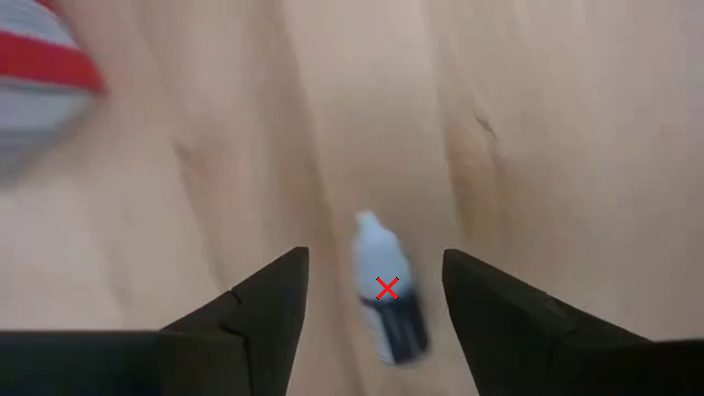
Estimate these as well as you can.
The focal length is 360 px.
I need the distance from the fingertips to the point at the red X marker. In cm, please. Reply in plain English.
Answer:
From the fingertips, the distance to the point at the red X marker comes to 1.4 cm.
